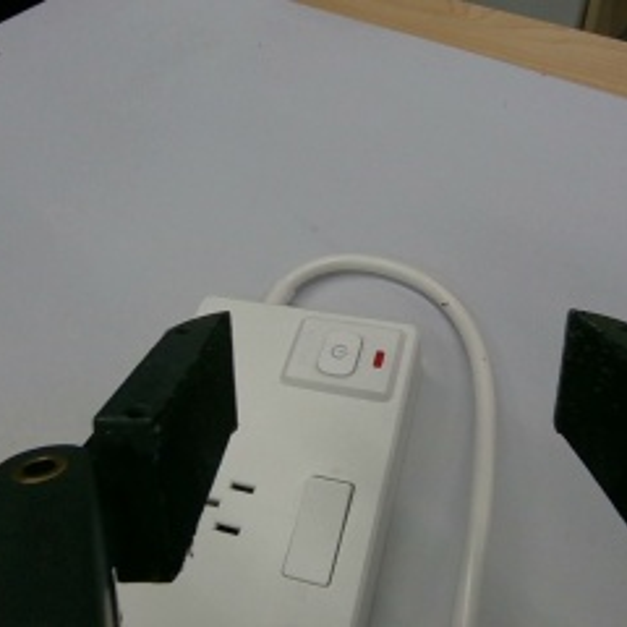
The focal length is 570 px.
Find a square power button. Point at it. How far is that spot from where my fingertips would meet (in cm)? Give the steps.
Where the fingertips would meet: pixel (394, 346), depth ≈ 11.2 cm
Square power button: pixel (343, 359), depth ≈ 19.4 cm
Forward = object depth − fingertip depth = 19.4 − 11.2 = 8.2 cm
Right of the fingertips ≈ -1.1 cm
Down from the fingertips ≈ 0.9 cm
Total distance = √(forward² + right² + down²) = √(8.2² + (-1.1)² + 0.9²) = 8.3 cm
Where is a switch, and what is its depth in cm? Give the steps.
Pixel: (325, 502)
Edges: (305, 582), (331, 478)
Span in the image = √((331 − 305)² + (582 − 478)²) = 107 px
True span ≈ 2.9 cm
Distance = focal length × true span ÷ span in the image = 570 × 2.9 ÷ 107 = 15.4 cm
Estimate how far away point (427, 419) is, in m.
0.206
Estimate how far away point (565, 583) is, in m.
0.168
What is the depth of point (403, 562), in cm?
17.6
